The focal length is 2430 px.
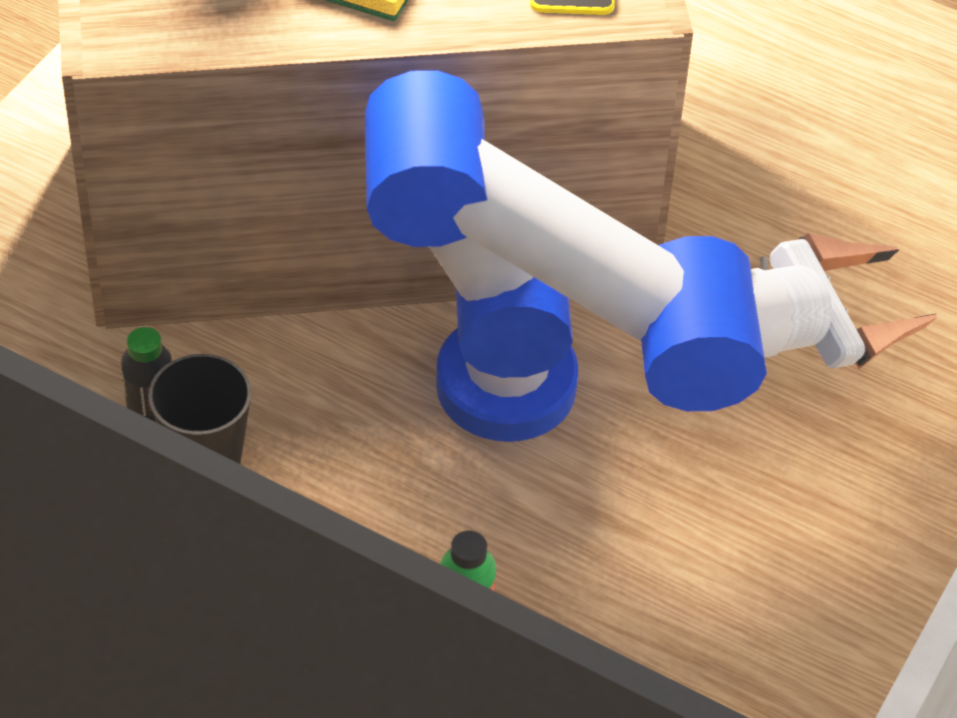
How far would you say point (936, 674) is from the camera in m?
1.43

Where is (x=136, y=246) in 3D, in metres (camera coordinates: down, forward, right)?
(-0.101, 2.189, -0.309)

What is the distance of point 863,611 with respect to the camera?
6.901 ft

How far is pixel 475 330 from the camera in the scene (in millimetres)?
2092

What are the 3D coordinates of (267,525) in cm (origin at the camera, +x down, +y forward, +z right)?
(10.9, 159.6, -13.9)

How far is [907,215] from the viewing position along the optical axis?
2.40 m

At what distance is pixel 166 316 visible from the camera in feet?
7.45

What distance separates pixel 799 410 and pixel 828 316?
210 mm

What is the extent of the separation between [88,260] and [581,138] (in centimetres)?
46.1

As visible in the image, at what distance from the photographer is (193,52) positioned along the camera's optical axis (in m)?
2.04

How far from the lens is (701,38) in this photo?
2.54 meters

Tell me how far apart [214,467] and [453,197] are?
0.44 metres

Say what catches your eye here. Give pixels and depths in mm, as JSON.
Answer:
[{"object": "cup", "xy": [203, 402], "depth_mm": 2166}]

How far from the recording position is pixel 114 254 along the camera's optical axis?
2.19 meters

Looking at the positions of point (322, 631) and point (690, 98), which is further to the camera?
point (690, 98)

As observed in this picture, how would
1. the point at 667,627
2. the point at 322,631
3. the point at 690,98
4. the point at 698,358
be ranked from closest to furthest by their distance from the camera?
the point at 322,631 → the point at 698,358 → the point at 667,627 → the point at 690,98

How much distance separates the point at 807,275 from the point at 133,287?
2.047 ft

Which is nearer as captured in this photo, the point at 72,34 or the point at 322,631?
the point at 322,631
